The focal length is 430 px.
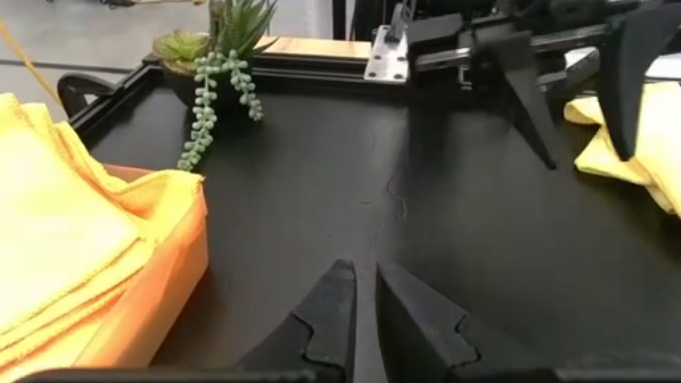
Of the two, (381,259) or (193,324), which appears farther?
(381,259)

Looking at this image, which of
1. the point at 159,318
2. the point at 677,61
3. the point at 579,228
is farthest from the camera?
the point at 677,61

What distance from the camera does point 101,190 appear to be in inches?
10.78

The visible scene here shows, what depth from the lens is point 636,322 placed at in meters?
0.278

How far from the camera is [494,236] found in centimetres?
34.0

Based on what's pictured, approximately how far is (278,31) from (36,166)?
3.089 m

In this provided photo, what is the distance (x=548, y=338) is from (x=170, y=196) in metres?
0.260

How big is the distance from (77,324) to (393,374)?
0.215 m

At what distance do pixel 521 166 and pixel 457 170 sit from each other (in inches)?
2.43

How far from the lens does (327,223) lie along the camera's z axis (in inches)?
13.88

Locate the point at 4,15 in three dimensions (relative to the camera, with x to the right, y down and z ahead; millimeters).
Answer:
(-2811, -1477, 3514)

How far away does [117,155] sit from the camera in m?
0.430

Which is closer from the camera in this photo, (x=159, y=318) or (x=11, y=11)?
(x=159, y=318)

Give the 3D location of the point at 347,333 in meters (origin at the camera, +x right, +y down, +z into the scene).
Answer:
(0.001, 0.023, 0.068)

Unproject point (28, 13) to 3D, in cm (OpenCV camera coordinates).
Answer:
(-262.4, -149.5, 353.9)

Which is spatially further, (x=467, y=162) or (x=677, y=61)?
(x=677, y=61)

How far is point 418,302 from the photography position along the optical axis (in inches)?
3.13

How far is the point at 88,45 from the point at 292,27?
57.49 inches

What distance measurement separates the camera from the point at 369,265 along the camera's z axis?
31.7 cm

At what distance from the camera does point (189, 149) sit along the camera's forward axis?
420 millimetres

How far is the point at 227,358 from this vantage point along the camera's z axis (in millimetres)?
259

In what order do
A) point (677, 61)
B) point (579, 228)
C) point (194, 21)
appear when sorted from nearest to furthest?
point (579, 228) < point (677, 61) < point (194, 21)

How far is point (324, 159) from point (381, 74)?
0.160 meters
